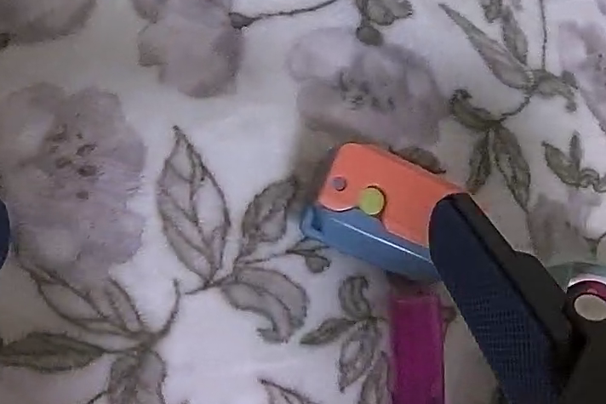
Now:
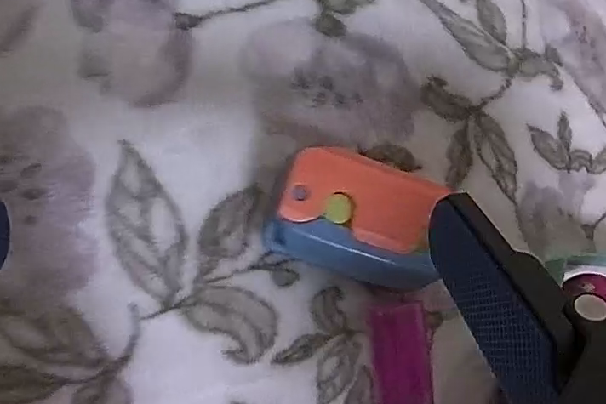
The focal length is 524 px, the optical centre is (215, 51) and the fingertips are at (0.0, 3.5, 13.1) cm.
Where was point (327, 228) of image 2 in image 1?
[360, 218]
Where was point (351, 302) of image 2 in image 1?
[375, 290]
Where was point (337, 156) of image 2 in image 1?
[373, 152]
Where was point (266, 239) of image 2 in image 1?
[304, 226]
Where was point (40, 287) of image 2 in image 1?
[86, 260]
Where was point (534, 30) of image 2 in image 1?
[554, 54]
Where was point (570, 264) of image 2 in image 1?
[575, 272]
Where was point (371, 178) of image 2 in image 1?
[401, 176]
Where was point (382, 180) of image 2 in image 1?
[411, 179]
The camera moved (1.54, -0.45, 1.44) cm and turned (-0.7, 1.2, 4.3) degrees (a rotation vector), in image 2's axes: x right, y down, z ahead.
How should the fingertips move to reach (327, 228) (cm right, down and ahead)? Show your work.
Same point in image 1: (360, 218)
Lens distortion: too large to triangulate
Estimated depth ≈ 16.0 cm
Right of the camera ≈ 3.6 cm
Down from the camera ≈ 5.7 cm
Offset = (right, down, depth) − fingertips = (3.6, 5.7, 16.0) − (0.0, 3.5, 13.1) = (3.6, 2.2, 2.9) cm
Is that point where the fingertips would close? no
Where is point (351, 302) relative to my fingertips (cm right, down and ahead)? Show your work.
Same point in image 1: (375, 290)
Lens distortion: significant, but it mostly cancels in the depth
With the camera's turn undone = (375, 290) rotated by (0.7, -1.2, -4.3) degrees = (379, 269)
Shift in y = 269 − 302 = -33 px
Pixels from centre = 269 − 51 = 218 px
Depth = (focal length × move down − pixels from centre × move ahead) / shift = (524 × (-0.45) − 218 × 1.44) / (-33) = (-235.8 − 313.92) / (-33) = -549.72 / (-33) = 16.7 cm
Right of the camera ≈ 4.9 cm
Down from the camera ≈ 8.9 cm
Offset = (right, down, depth) − fingertips = (4.9, 8.9, 16.7) − (0.0, 3.5, 13.1) = (4.9, 5.4, 3.6) cm
Is that point where the fingertips would close? no
